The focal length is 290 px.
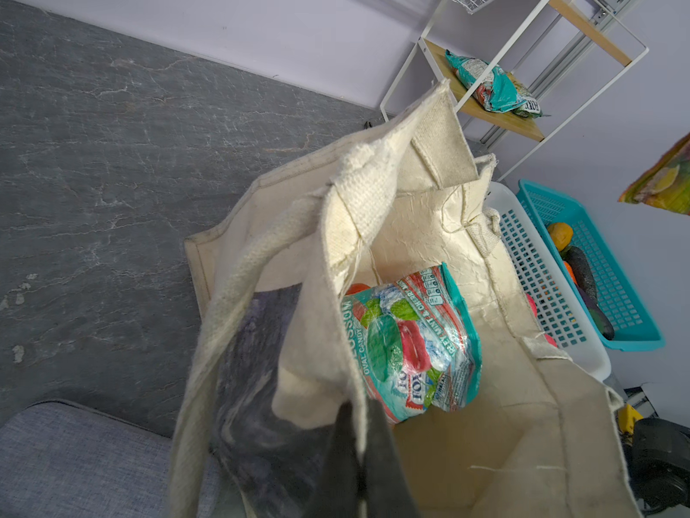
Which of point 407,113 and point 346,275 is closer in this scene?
point 346,275

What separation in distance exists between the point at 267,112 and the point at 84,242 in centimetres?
34.7

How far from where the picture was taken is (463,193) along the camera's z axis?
10.69 inches

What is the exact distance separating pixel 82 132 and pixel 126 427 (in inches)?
13.35

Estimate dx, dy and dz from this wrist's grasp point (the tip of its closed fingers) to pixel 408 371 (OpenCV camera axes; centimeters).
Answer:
(4.6, 3.0, 12.5)

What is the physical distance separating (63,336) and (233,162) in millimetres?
281

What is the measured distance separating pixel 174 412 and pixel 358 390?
278 millimetres

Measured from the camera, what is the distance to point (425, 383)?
221 mm

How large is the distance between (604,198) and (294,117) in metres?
0.751

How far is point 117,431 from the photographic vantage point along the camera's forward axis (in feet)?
0.772

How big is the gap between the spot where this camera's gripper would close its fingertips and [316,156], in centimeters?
11.1

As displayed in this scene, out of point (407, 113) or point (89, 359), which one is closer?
point (407, 113)

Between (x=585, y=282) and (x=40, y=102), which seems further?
(x=585, y=282)

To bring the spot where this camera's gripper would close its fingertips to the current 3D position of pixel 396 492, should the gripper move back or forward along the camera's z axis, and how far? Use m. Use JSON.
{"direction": "back", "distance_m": 0.032}

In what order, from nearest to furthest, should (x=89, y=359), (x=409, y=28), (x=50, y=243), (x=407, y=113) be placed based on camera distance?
(x=407, y=113) → (x=89, y=359) → (x=50, y=243) → (x=409, y=28)

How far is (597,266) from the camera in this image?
0.668m

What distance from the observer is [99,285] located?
303 millimetres

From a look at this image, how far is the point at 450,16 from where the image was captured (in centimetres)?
59.8

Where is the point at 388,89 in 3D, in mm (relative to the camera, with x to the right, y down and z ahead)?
(107, -387, 700)

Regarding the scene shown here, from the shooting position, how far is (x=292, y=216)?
0.342 feet

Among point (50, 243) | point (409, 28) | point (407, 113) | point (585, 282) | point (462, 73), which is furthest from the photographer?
point (585, 282)

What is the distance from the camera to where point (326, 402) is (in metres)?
0.096

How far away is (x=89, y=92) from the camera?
0.403m

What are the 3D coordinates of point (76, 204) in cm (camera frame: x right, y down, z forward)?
(-29.6, -5.7, 33.0)

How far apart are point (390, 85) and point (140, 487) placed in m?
0.770

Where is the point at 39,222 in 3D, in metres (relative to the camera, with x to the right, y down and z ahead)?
(-0.312, -0.035, 0.307)

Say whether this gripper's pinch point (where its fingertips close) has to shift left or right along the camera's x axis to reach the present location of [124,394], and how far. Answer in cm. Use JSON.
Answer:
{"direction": "left", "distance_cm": 20.2}
